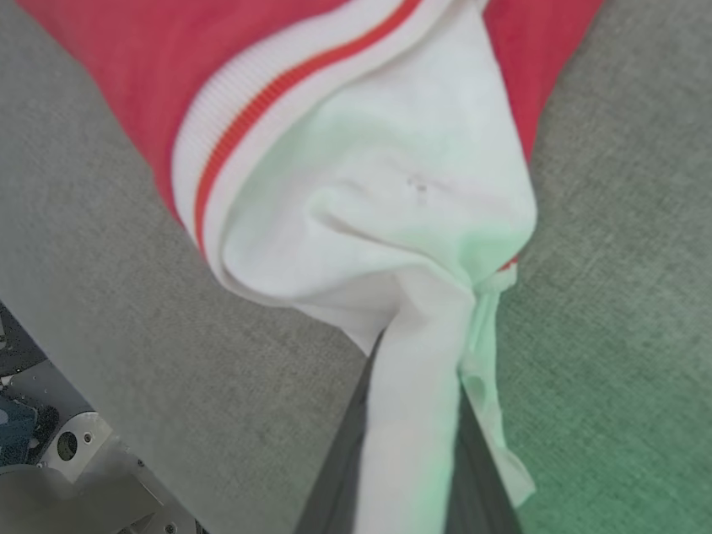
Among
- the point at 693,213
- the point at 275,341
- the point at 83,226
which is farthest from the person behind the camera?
the point at 83,226

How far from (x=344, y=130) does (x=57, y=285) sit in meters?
0.120

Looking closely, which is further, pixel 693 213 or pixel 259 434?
pixel 259 434

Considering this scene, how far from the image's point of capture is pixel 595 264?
9.0cm

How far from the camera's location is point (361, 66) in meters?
0.088

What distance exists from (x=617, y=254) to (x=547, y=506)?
2.46 inches

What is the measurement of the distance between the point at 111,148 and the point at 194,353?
70 millimetres

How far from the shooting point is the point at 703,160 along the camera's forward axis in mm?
83

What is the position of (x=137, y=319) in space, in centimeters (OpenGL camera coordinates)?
(-6.9, -1.7, -13.9)

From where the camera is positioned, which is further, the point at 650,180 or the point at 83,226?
the point at 83,226

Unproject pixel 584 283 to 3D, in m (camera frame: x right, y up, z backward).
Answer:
(0.052, -0.004, -0.091)

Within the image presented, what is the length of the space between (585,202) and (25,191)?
177mm

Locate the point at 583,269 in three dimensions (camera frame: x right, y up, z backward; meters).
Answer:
(0.052, -0.001, -0.091)

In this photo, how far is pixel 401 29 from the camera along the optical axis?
8.6cm

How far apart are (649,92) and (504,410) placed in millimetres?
81

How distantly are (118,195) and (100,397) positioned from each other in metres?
0.070

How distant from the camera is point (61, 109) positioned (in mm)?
144

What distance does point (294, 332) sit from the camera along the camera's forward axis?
0.121 metres

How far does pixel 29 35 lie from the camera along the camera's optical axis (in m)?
0.149

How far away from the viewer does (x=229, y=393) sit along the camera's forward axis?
128mm

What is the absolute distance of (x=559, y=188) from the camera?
0.093 m

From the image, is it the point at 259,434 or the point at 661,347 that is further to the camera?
the point at 259,434

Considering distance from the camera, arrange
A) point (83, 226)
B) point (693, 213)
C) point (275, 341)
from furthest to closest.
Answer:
point (83, 226) > point (275, 341) > point (693, 213)
